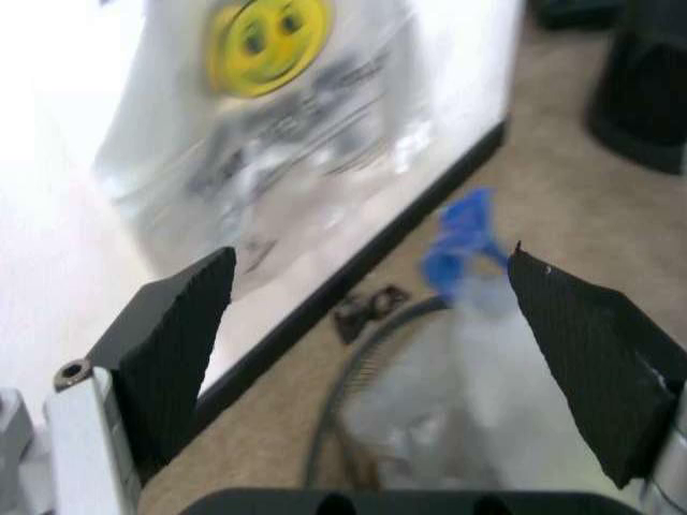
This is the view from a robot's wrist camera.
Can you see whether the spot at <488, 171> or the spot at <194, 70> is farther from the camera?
The spot at <488, 171>.
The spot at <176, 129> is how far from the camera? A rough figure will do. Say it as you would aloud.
Twenty-eight centimetres.
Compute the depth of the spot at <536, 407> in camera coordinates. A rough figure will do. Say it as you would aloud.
Twenty-one centimetres.
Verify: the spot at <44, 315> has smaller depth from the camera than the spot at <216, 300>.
No.
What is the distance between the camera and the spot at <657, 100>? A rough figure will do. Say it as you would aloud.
Sixty centimetres.
